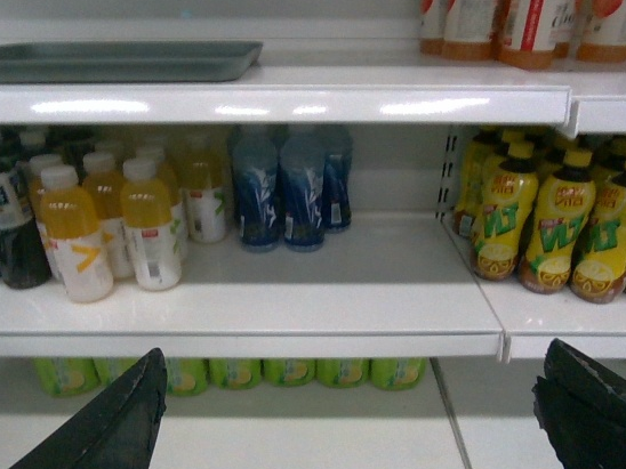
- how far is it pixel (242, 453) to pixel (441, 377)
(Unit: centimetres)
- approx 39 cm
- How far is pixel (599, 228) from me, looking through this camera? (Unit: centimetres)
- 60 cm.
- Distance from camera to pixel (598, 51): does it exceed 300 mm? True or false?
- true
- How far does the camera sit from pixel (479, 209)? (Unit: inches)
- It's roughly 30 in from the lens.
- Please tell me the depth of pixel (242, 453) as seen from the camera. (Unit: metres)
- Approximately 0.71 m.
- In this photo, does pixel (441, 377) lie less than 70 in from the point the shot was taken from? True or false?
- true
